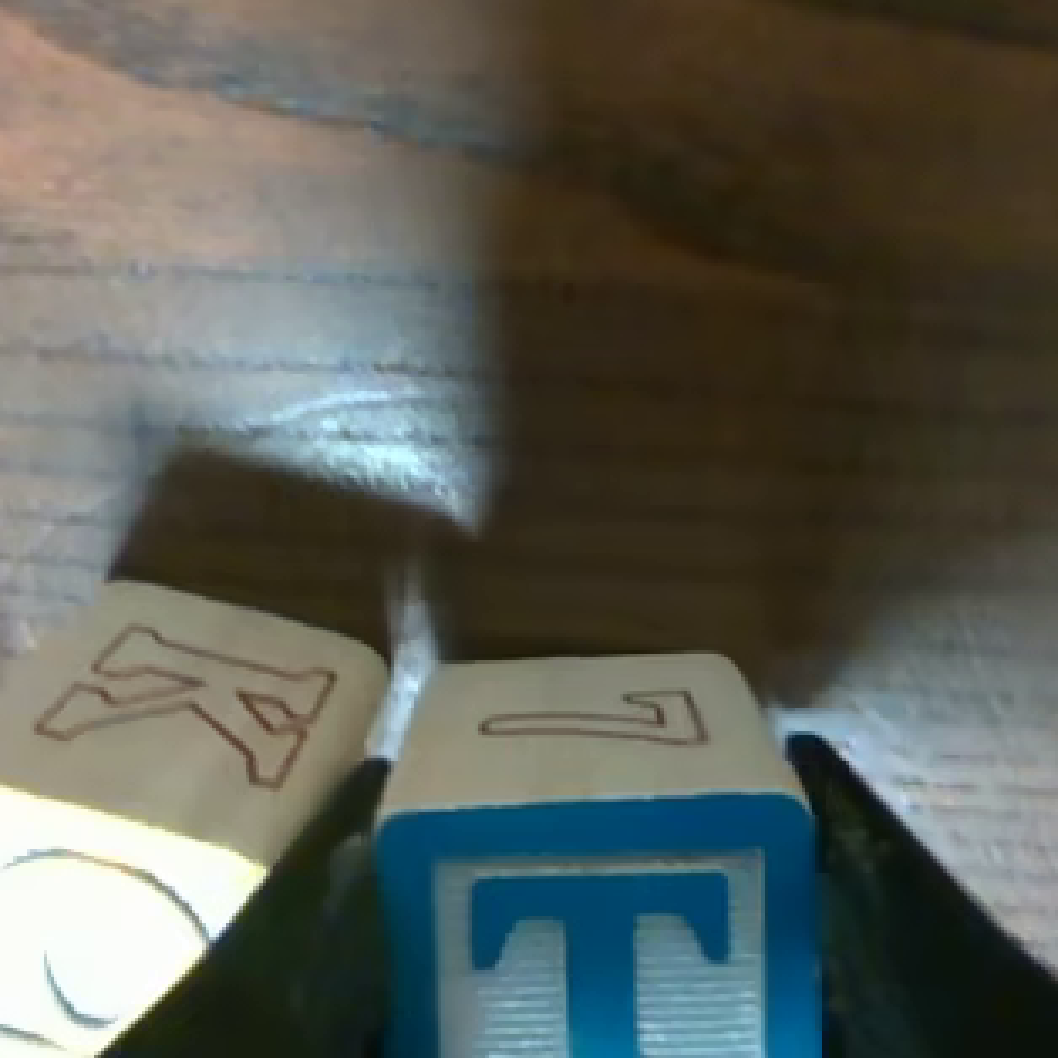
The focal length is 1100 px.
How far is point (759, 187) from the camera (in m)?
0.088
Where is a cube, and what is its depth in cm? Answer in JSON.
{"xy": [112, 800], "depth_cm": 8.2}
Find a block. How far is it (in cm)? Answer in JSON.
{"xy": [598, 844], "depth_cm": 7.5}
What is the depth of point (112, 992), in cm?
8.5
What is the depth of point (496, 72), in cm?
8.7
